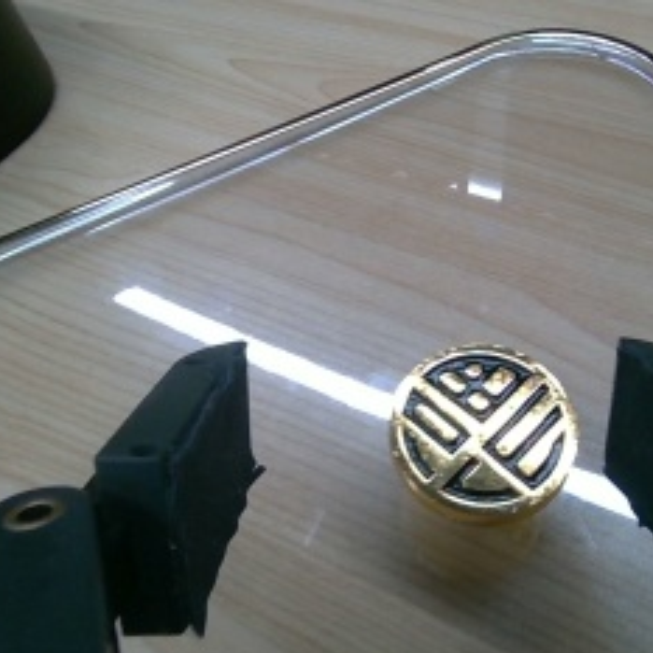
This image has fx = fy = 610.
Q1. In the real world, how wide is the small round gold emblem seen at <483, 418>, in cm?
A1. 3.2

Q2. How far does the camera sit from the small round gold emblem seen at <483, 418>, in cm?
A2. 10.9

